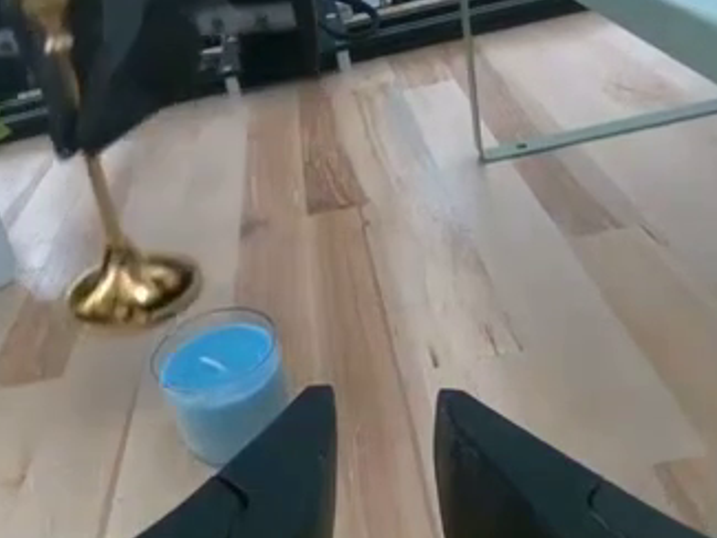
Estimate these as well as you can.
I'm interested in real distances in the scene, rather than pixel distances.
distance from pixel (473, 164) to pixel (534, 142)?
0.046 m
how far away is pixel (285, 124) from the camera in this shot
0.601 m
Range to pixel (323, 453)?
0.082 m
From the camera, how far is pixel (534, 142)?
0.484 m
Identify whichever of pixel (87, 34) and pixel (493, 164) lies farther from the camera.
pixel (493, 164)
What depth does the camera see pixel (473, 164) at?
0.473 m
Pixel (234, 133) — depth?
0.604 m
